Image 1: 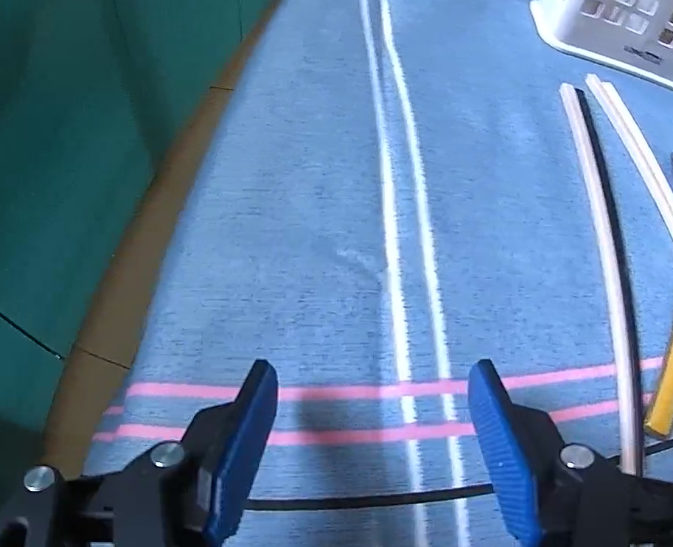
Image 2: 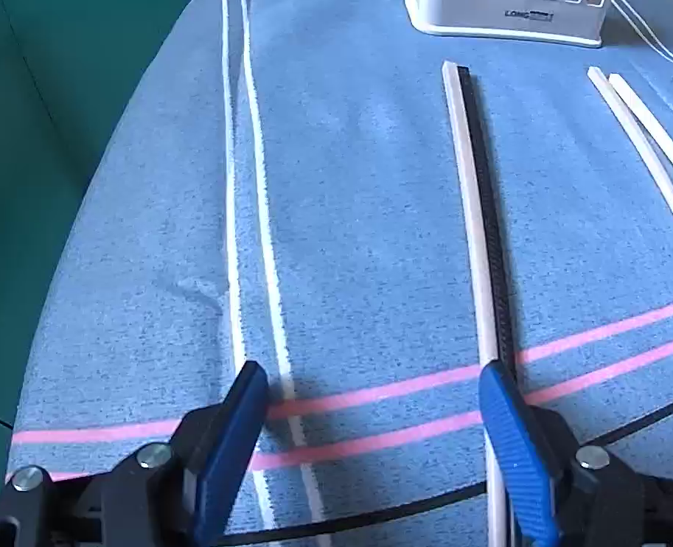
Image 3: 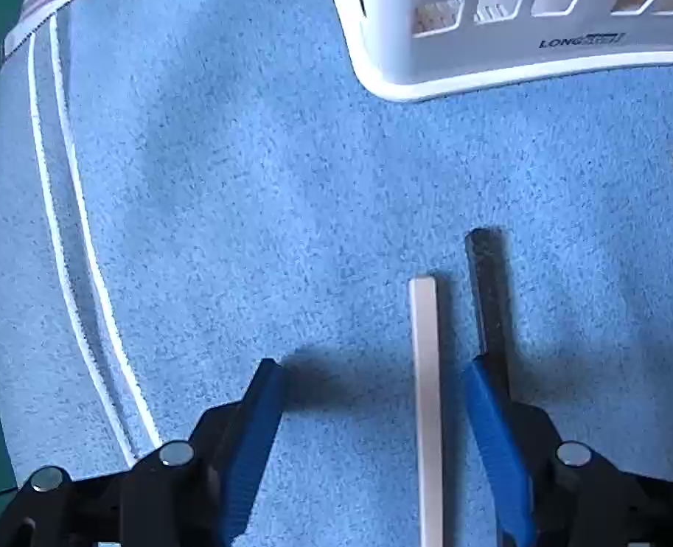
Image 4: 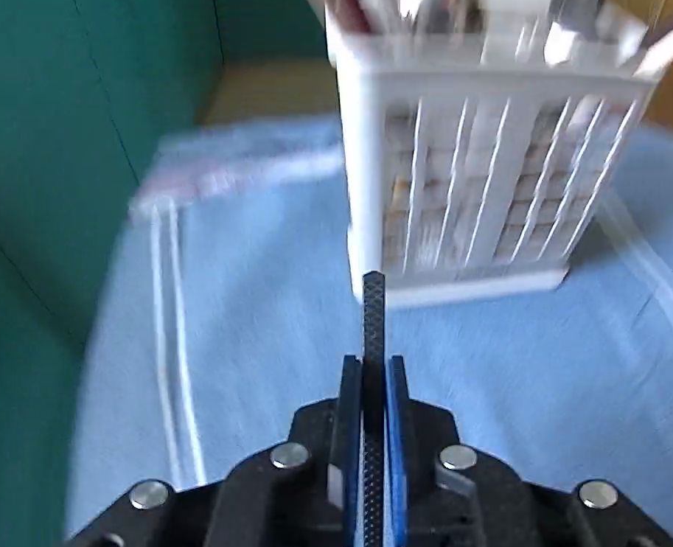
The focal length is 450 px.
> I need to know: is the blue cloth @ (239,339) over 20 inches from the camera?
No
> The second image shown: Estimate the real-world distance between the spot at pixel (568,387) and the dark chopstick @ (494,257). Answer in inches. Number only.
2.1
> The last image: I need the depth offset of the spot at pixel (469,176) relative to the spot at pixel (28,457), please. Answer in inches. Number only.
-12.1
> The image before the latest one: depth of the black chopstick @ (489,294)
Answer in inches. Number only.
5.0
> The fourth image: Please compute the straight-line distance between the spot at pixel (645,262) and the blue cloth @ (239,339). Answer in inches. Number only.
11.0
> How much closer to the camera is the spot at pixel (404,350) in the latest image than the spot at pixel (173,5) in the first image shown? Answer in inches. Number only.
13.3
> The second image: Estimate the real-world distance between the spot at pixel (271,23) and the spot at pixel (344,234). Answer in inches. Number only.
7.1
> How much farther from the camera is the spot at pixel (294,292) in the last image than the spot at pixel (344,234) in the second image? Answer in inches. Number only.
4.3
